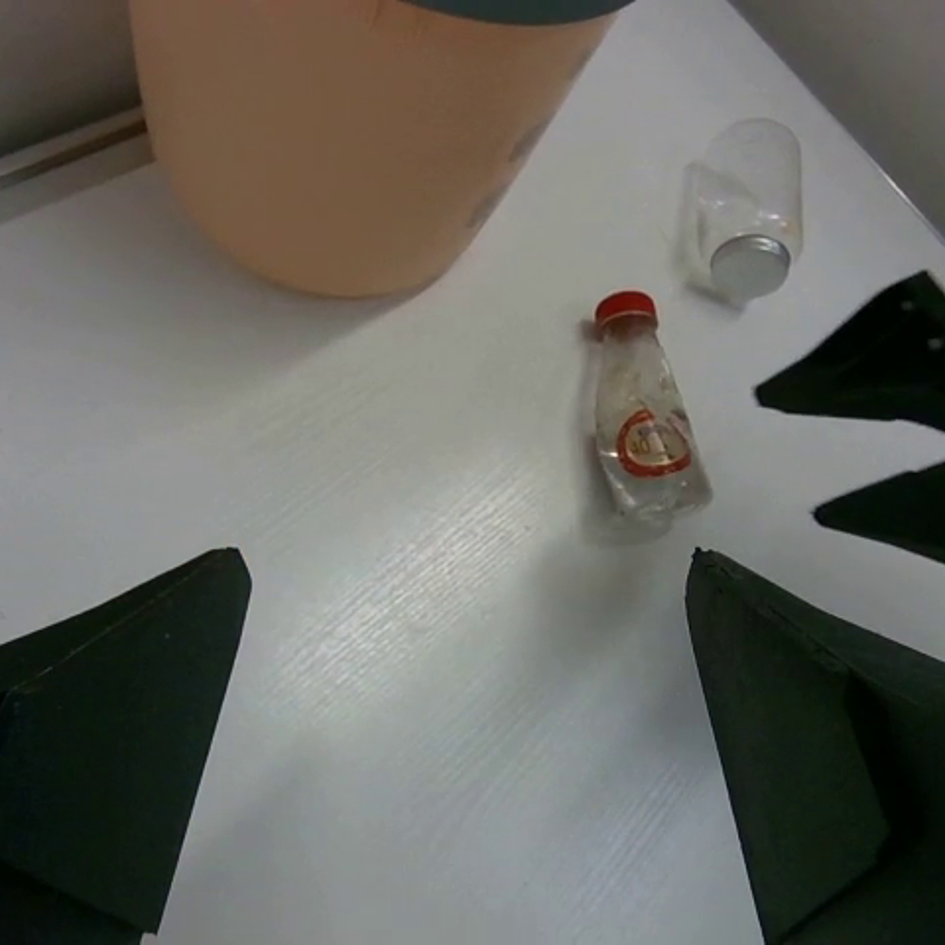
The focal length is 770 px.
- By how much, and which way, is the bottle located at (x=646, y=443) off to the side of the gripper, in centimeters? No need to be exact. Reply in plain English.
- 10 cm right.
- How much more forward travel do the fingers need to be level with the bottle located at (x=646, y=443), in centimeters? No need to be exact. Reply in plain English.
- Approx. 22 cm.
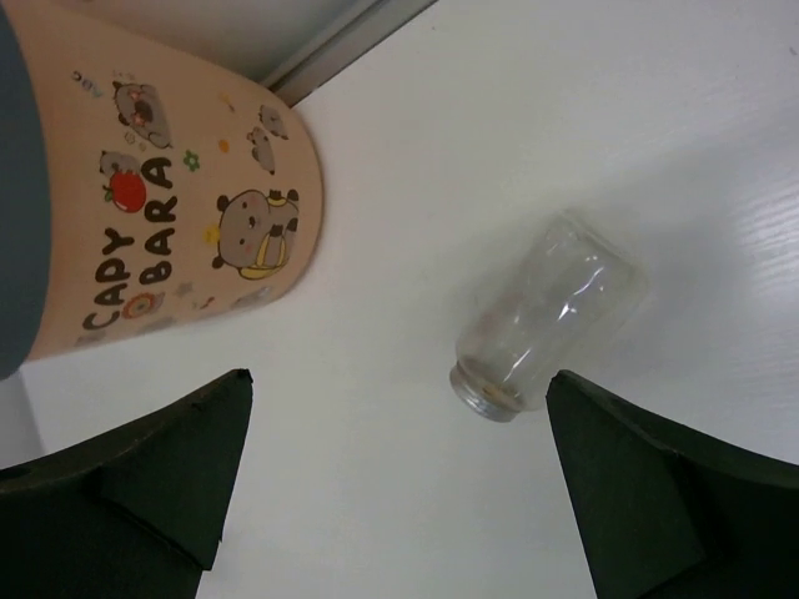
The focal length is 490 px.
- By how much, and which way, is the jar located at (x=576, y=290) off to the side of the gripper, in centimeters? No need to be exact. Reply in plain English.
- 10 cm right.
- How much more forward travel do the fingers need to be level with the jar located at (x=576, y=290), in centimeters? No need to be exact. Reply in plain English.
- Approx. 10 cm.
